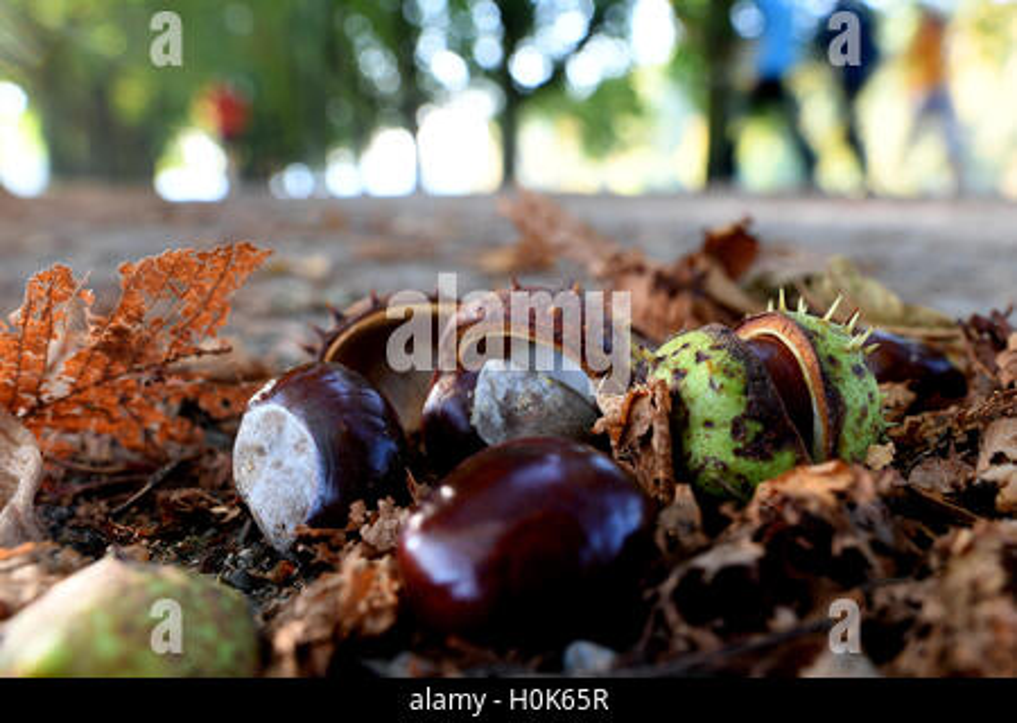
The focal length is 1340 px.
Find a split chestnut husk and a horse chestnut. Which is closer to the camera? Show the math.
Split chestnut husk: at (767, 398), depth ≈ 22.5 cm
Horse chestnut: at (525, 543), depth ≈ 20.2 cm
Depths: 20.2 < 22.5
Answer: horse chestnut
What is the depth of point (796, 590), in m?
0.206
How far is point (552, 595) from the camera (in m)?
0.201
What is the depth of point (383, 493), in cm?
25.2
